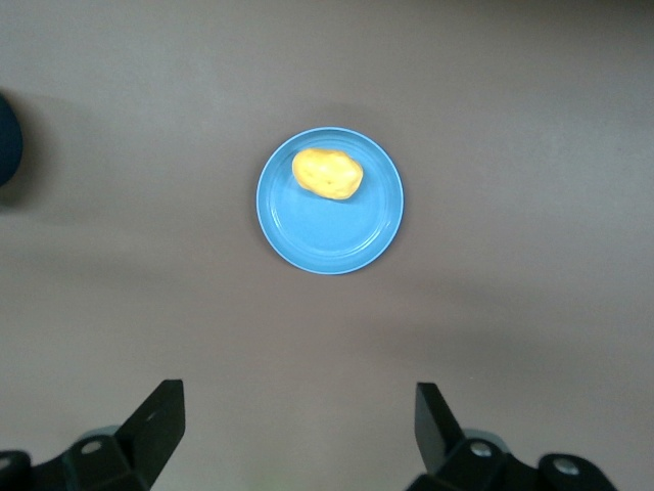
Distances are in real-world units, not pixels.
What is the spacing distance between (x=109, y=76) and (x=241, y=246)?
0.954 feet

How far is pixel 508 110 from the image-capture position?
0.528 metres

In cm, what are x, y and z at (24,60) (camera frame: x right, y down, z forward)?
(-41.5, -25.3, 53.3)

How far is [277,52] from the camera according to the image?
1.715ft

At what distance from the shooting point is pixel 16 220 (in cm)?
57.4

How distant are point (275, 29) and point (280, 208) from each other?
0.235 m

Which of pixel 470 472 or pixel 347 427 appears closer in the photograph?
pixel 470 472

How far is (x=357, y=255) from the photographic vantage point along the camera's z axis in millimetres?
552

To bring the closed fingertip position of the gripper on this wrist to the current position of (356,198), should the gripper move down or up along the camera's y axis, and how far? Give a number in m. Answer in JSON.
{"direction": "up", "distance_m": 0.126}

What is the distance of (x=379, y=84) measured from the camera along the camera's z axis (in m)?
0.526

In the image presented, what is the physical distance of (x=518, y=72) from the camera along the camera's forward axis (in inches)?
20.42

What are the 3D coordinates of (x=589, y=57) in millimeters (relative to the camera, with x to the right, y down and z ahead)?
(340, -248, 513)

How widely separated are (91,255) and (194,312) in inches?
6.82

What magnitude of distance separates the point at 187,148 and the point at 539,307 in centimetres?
55.3

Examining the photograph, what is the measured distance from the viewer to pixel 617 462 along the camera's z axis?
0.617 meters

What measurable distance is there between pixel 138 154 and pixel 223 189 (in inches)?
5.04

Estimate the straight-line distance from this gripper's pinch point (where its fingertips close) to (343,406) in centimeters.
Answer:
48.7

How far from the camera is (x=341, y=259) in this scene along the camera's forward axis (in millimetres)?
554

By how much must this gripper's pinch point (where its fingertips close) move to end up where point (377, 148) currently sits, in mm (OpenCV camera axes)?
(74, -190, 359)

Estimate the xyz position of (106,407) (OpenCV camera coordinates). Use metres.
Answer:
(-0.356, 0.256, 0.626)

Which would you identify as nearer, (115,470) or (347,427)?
(115,470)

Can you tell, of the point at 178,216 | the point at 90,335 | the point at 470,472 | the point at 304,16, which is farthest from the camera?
the point at 90,335

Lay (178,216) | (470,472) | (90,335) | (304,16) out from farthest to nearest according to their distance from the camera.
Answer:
1. (90,335)
2. (178,216)
3. (304,16)
4. (470,472)

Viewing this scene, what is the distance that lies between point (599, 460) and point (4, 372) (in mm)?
947

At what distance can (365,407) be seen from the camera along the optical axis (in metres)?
0.611

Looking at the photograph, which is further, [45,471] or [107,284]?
[107,284]

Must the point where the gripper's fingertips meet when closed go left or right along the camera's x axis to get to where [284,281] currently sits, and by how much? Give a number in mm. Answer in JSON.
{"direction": "left", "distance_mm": 55}
